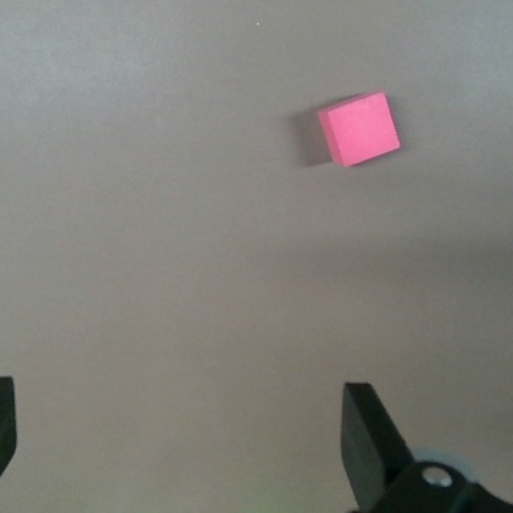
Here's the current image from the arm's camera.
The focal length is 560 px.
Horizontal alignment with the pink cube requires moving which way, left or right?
right

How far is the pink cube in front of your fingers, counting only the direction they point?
408 mm

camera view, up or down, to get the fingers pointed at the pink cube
up

